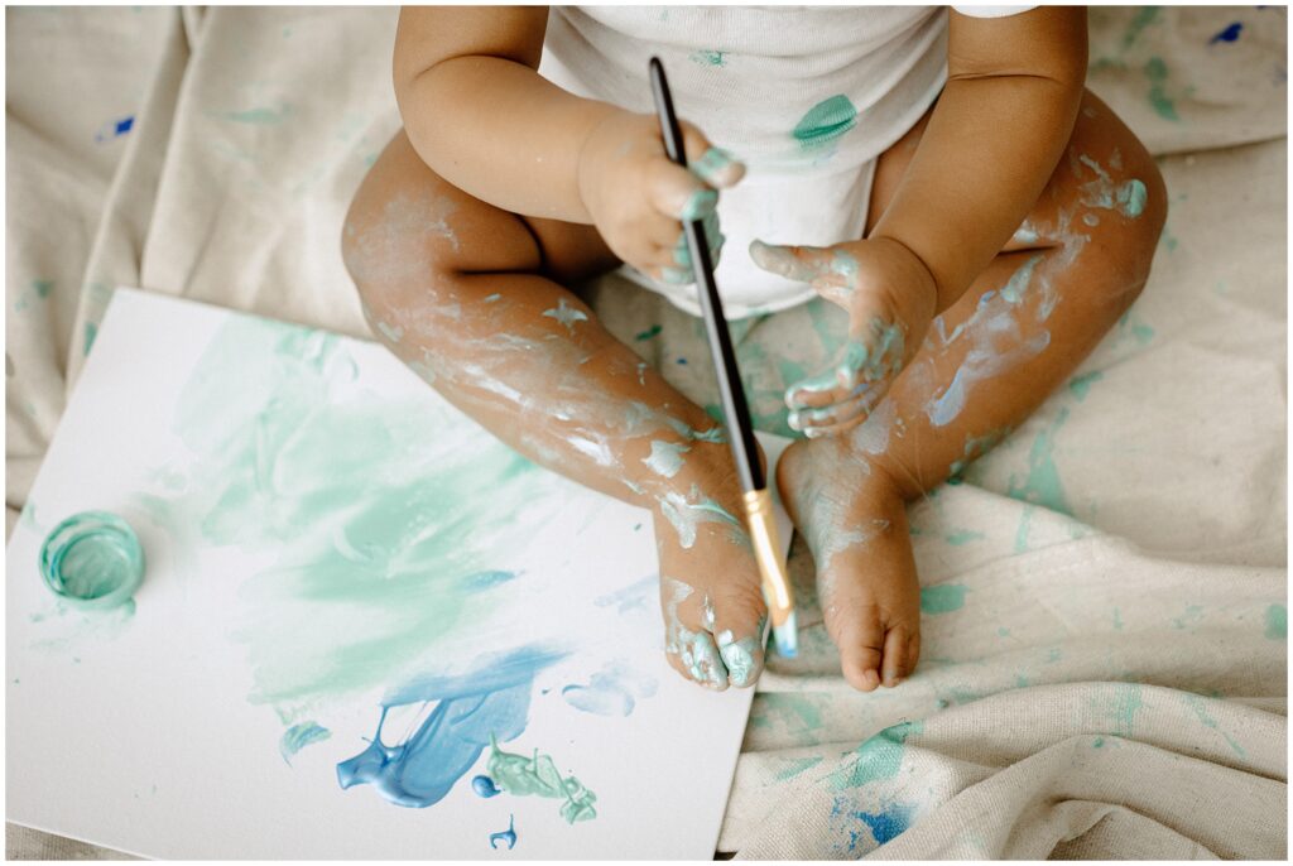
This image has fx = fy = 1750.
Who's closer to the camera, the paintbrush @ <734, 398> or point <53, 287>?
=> The paintbrush @ <734, 398> is nearer the lens.
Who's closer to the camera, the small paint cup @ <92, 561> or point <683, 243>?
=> Point <683, 243> is nearer the lens.
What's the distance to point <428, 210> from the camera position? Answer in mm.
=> It's 799 millimetres away.
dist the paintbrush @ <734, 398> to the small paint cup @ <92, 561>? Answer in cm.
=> Estimated: 36 centimetres.
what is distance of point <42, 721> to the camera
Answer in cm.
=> Its depth is about 79 centimetres.
